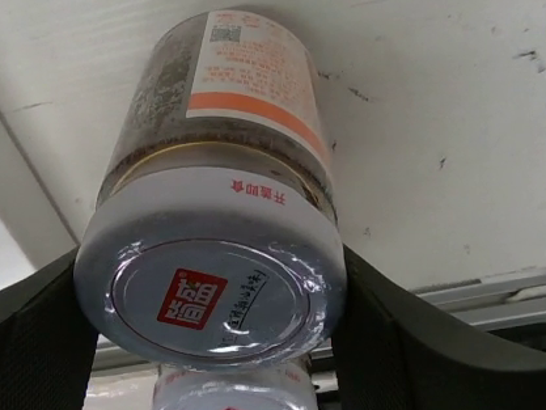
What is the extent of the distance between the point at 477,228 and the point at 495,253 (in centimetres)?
2.3

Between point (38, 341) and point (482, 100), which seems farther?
point (482, 100)

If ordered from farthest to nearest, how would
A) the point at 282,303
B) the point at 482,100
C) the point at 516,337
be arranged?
the point at 516,337
the point at 482,100
the point at 282,303

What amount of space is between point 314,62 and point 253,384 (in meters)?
0.121

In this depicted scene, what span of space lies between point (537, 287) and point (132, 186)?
27.3cm

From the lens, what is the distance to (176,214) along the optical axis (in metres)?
0.102

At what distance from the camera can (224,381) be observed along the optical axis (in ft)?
0.557

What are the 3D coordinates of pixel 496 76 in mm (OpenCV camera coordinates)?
(90, -52, 211)

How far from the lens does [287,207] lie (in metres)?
0.110

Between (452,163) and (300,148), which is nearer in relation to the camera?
(300,148)

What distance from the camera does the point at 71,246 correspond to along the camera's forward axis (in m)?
0.245

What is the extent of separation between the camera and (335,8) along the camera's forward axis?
188 mm

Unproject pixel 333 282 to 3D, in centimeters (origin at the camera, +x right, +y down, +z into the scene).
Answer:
(1.3, 1.7, 11.3)

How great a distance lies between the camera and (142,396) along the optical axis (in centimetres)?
10.1

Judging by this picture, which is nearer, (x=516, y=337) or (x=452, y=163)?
(x=452, y=163)

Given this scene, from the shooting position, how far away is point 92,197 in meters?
0.235

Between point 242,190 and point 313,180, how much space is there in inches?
0.96

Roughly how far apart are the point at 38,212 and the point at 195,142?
0.134 m

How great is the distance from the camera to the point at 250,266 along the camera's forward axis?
0.353 ft

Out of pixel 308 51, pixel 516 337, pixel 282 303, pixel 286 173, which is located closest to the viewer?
pixel 282 303

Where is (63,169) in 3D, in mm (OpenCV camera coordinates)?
(-94, -16, 224)

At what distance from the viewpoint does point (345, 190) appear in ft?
0.794

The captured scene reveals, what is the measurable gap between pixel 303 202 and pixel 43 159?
0.151m
